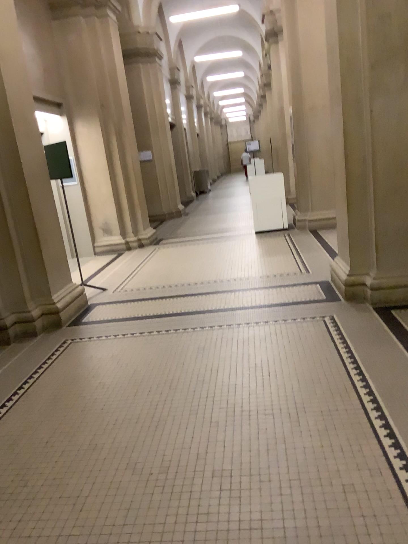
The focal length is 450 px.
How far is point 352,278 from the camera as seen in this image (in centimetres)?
420

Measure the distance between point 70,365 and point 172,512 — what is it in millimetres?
1872

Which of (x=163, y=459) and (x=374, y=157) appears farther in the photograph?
(x=374, y=157)

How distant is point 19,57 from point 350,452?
4.16 m

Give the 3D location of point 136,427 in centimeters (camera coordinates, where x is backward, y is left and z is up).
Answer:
(-256, 39, -89)

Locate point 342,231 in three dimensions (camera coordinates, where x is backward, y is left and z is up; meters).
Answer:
(-4.29, -1.31, 0.37)

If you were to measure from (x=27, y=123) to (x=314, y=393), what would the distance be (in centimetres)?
352

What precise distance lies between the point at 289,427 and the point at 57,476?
1.20 meters

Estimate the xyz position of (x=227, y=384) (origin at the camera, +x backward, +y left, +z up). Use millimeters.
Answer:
(-2895, -146, -737)

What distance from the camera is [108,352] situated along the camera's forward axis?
366 cm

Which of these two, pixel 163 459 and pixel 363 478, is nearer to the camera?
pixel 363 478

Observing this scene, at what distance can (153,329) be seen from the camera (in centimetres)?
402

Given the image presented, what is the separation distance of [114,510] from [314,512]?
33.5 inches

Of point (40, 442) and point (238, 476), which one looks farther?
point (40, 442)

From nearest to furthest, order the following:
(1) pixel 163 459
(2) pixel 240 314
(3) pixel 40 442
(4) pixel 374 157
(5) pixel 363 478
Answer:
(5) pixel 363 478, (1) pixel 163 459, (3) pixel 40 442, (4) pixel 374 157, (2) pixel 240 314

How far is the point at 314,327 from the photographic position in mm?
3600

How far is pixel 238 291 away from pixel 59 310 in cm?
182

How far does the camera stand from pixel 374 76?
360cm

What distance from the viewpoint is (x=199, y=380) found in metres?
3.00

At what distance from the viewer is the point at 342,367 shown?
289cm

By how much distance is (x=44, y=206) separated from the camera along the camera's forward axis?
4.53m

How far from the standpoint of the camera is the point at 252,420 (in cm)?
247

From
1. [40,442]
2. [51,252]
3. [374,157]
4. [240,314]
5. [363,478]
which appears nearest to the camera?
[363,478]
